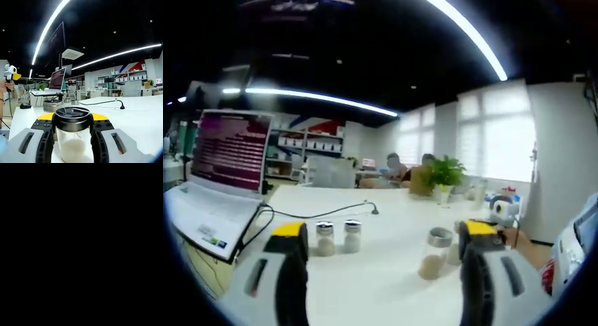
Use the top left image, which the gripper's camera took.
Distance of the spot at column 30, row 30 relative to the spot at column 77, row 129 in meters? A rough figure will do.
2.7 m.

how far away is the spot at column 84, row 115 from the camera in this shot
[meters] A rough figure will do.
0.1 m.

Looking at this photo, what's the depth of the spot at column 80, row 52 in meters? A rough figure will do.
3.1 m.

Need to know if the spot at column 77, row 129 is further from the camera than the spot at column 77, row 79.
No.

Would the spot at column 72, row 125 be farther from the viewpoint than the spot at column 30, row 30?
No.

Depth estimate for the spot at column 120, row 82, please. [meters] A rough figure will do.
4.7 m.

